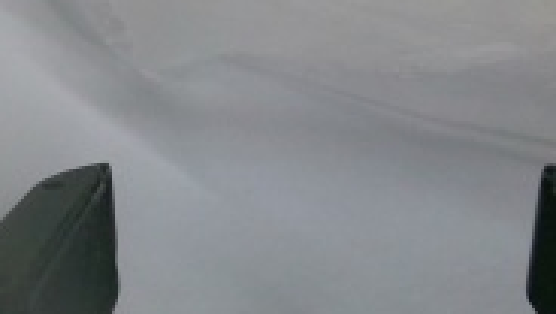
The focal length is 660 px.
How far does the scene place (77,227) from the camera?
8.0 cm

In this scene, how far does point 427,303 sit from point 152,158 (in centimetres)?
8.4

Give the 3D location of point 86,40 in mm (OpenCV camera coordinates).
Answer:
(-65, -39, 221)

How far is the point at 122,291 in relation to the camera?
0.16m

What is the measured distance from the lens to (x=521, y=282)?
6.02 inches

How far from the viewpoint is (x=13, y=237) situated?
7.6cm

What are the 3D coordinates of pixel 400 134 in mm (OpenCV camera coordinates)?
(34, -6, 184)

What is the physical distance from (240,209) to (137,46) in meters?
0.06

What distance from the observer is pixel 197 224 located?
0.557 ft

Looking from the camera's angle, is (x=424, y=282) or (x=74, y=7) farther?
(x=74, y=7)

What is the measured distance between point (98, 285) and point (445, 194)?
0.11 metres

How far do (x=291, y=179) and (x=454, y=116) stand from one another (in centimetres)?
5.0

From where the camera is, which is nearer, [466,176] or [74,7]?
[466,176]

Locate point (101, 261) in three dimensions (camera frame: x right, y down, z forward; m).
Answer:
(-0.024, 0.014, 0.090)

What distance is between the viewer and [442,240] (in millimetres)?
162

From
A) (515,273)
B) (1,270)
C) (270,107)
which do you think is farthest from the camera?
(270,107)

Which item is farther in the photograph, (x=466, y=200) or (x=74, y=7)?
(x=74, y=7)

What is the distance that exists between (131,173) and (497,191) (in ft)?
0.32

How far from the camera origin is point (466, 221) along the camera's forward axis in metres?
0.17

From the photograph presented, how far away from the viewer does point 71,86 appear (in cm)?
20.7

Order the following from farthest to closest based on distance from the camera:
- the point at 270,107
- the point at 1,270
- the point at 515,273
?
the point at 270,107 → the point at 515,273 → the point at 1,270

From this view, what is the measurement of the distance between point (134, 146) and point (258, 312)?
65mm

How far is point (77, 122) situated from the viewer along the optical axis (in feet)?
0.64
